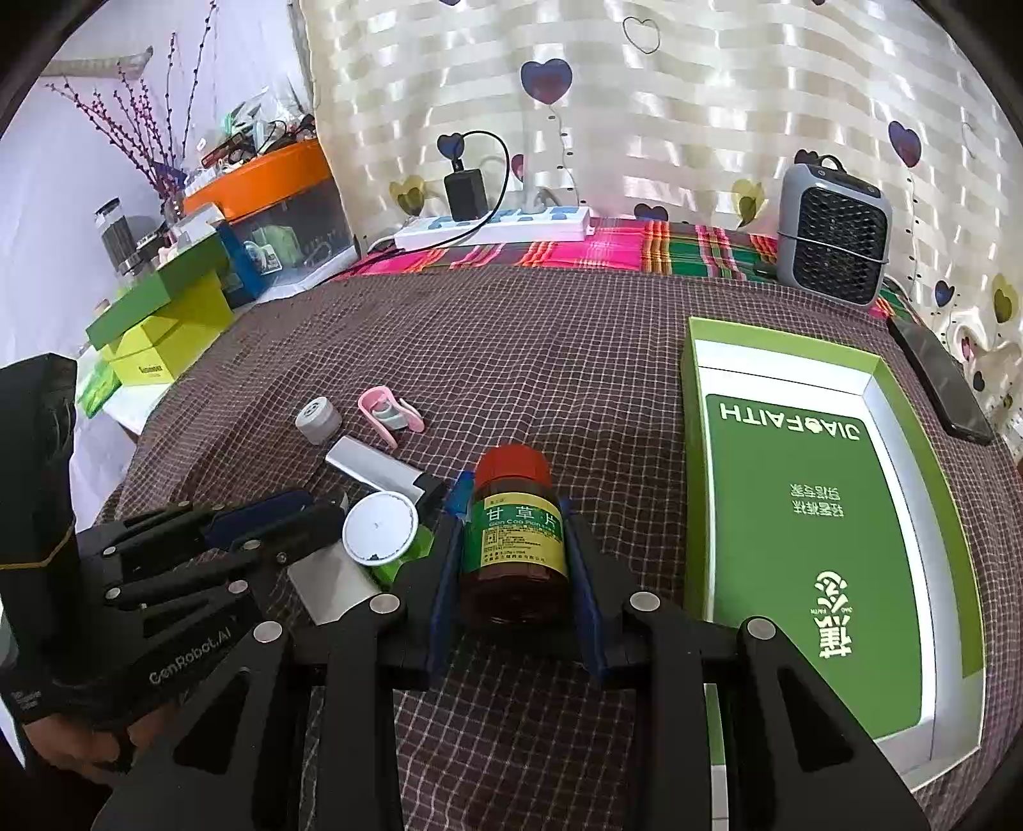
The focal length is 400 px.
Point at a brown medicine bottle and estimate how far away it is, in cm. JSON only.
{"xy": [513, 564], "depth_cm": 9.4}
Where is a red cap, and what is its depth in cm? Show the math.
Pixel: (509, 459)
Edge pixels: (476, 467), (548, 465)
Size in the image = sqrt((548 - 476)**2 + (467 - 465)**2) = 72 px
Actual size ~ 2.4 cm
Distance from the camera = focal length * actual size / size in the image = 400 * 2.4 / 72 = 13.3 cm
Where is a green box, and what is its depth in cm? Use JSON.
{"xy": [208, 255], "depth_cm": 37.6}
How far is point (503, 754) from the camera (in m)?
0.104
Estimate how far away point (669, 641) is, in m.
0.063
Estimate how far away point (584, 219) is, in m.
0.410
